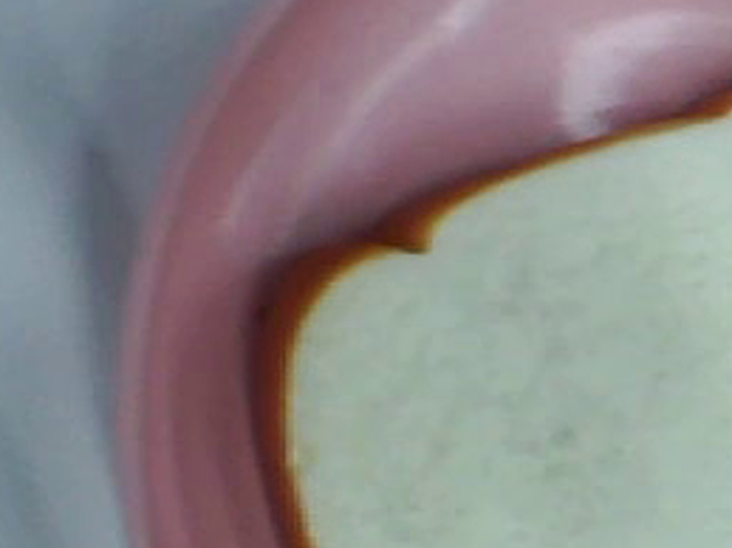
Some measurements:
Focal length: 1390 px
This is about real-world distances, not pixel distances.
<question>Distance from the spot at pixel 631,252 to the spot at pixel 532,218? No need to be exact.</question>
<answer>roughly 18 millimeters</answer>
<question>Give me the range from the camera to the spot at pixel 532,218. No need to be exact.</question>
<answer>roughly 229 millimeters</answer>
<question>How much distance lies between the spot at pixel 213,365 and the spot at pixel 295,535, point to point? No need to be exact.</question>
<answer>roughly 31 millimeters</answer>
